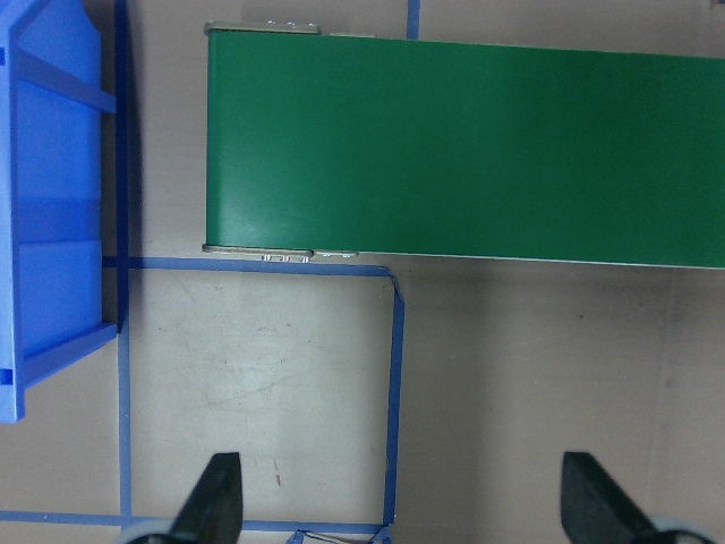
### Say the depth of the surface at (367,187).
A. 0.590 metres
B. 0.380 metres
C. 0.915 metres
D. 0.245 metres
B.

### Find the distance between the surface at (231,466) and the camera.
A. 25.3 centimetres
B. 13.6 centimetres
B.

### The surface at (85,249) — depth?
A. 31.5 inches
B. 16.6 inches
B.

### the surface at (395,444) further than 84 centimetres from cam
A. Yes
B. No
B.

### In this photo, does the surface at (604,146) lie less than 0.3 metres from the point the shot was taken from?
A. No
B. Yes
A.

